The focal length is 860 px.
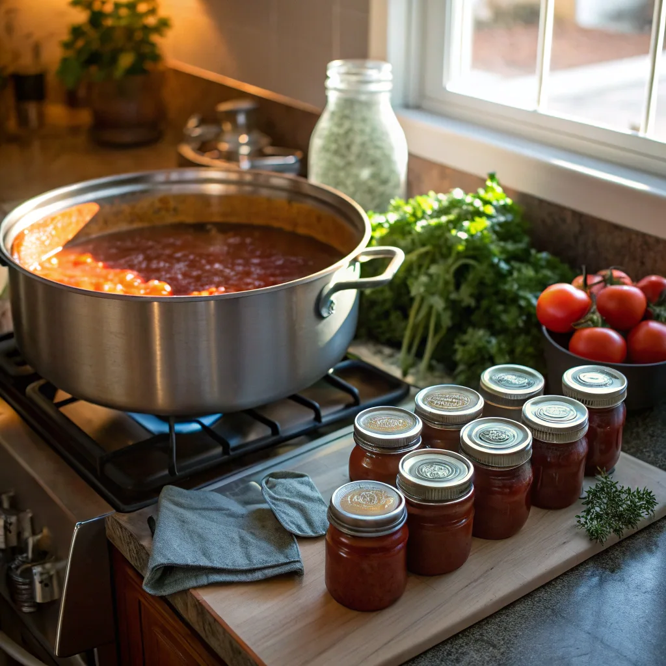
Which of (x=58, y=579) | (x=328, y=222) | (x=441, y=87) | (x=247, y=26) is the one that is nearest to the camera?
(x=58, y=579)

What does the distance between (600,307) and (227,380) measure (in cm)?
54

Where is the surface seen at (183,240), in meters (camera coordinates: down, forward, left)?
(-0.16, 1.45, 0.25)

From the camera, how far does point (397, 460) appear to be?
0.96 metres

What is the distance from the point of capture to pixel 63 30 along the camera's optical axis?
8.43 feet

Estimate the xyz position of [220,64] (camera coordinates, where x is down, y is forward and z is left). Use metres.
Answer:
(-0.72, 2.31, 0.30)

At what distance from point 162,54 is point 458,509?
2.05 meters

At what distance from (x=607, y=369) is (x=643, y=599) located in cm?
30

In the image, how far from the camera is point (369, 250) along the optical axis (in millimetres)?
1153

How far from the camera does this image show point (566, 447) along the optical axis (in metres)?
0.99

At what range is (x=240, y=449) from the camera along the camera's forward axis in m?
1.13

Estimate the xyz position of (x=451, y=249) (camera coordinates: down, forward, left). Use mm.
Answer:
(-130, 1347, -184)

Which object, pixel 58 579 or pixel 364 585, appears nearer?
pixel 364 585

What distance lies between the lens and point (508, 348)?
1298 mm

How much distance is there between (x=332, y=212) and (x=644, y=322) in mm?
490

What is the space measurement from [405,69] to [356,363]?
72 cm

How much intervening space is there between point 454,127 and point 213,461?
89 centimetres

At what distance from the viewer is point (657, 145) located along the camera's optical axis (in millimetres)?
1380

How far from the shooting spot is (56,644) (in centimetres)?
109

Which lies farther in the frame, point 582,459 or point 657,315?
point 657,315

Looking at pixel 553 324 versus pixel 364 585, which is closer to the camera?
pixel 364 585

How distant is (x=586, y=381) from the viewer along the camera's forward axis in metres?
1.06

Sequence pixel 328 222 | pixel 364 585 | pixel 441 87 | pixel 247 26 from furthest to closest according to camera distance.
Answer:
pixel 247 26 → pixel 441 87 → pixel 328 222 → pixel 364 585
